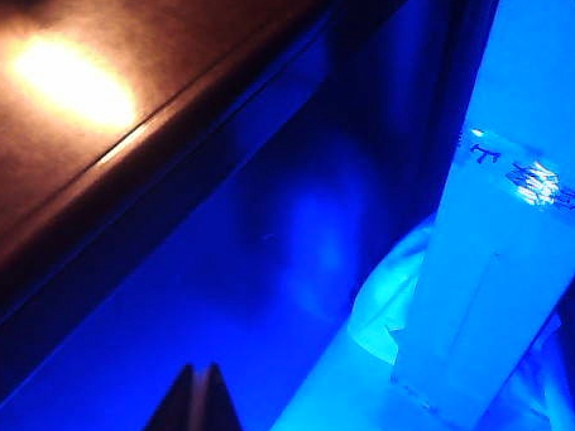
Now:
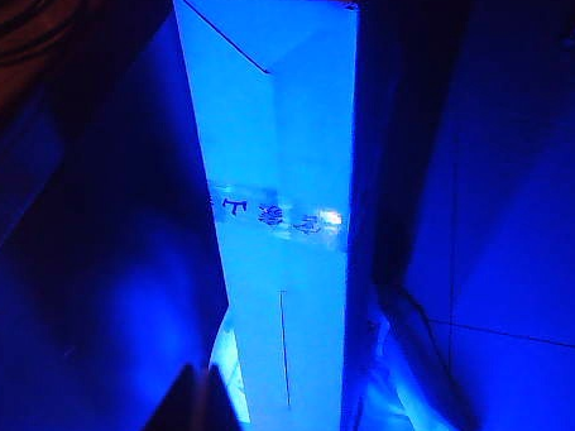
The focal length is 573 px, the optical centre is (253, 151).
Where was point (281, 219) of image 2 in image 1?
[532, 182]
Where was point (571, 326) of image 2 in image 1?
out of view
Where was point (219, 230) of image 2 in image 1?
[452, 174]
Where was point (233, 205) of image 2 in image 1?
[482, 153]
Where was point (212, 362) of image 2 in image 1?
[361, 292]
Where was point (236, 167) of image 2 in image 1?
[507, 115]
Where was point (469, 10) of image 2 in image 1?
out of view
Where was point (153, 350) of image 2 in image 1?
[326, 262]
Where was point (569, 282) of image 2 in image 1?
out of view
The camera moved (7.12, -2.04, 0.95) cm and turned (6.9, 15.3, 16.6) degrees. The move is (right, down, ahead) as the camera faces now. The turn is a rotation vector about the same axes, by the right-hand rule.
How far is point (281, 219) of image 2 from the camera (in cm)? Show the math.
In image 1: (532, 182)
Lens distortion: small
With the camera's turn undone = (532, 182) rotated by (-6.9, -15.3, -16.6) degrees = (371, 192)
Shift in x = 371 − 281 = 90 px
Pixels from centre = 371 − 253 = 118 px
Depth = (focal length × move right − pixels from centre × move ahead) / shift = (573 × 7.12 − 118 × 0.95) / 90 = (4079.76 − 112.1) / 90 = 3967.66 / 90 = 44.1 cm
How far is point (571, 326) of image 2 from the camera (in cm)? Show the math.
In image 1: out of view, so can't triangulate
Estimated depth ≈ 100.6 cm
